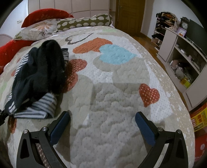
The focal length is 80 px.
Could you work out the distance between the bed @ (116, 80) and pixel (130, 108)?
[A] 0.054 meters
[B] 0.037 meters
A
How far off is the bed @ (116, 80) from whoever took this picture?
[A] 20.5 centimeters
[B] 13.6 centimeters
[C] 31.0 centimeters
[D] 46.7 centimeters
B
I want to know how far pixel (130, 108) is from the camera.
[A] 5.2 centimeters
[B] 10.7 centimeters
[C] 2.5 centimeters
B
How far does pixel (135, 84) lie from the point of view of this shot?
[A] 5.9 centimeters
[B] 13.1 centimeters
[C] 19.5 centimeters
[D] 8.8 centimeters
B
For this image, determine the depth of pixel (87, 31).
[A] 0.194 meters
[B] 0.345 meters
B
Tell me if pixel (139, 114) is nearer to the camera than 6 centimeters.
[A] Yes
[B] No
B
